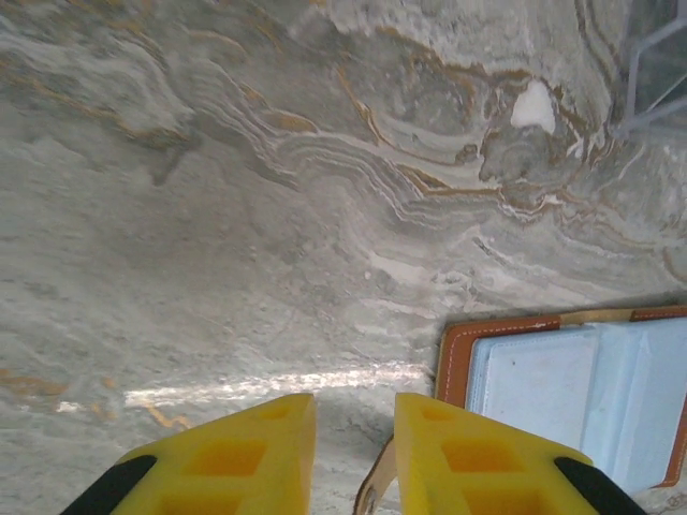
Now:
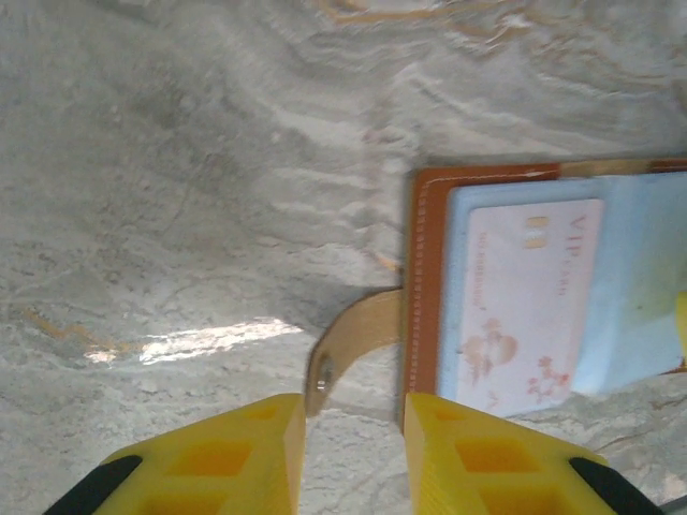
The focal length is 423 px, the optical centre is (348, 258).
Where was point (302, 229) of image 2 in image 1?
[374, 347]
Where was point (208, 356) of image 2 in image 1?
hidden
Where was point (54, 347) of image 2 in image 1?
[159, 434]
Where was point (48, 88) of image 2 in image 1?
[210, 230]
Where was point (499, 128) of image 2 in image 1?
[532, 276]
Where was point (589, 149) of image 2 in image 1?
[598, 295]
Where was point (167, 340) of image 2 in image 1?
hidden
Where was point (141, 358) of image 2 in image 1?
hidden
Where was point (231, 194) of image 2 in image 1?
[326, 317]
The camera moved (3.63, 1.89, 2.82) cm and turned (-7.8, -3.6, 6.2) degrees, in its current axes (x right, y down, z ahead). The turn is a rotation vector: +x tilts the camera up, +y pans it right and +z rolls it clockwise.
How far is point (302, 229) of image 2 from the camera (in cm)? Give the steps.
Match in image 1: (374, 347)
Lens distortion: small
Without the rotation = (374, 347) rotated by (7.8, 3.6, -6.2) degrees = (406, 284)
Shift in x = 406 − 302 = 104 px
Pixels from centre = 406 − 348 = 58 px
Depth = (focal length × move right − pixels from centre × move ahead) / shift = (423 × 3.63 − 58 × 2.82) / 104 = (1535.49 − 163.56) / 104 = 1371.93 / 104 = 13.2 cm
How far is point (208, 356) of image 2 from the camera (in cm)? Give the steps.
Match in image 1: hidden, so can't triangulate
Depth by eye ≈ 13.4 cm
